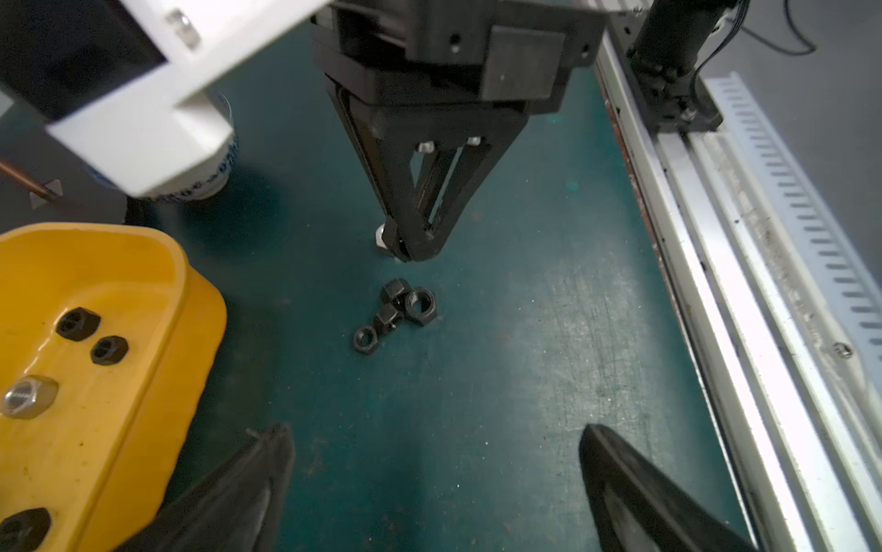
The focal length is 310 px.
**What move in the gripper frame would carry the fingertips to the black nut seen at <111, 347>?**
23.1 cm to the left, 5.8 cm down, 10.9 cm forward.

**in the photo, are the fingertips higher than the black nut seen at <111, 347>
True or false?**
False.

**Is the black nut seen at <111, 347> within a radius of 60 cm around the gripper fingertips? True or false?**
True.

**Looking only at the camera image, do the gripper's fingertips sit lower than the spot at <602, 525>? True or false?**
False.

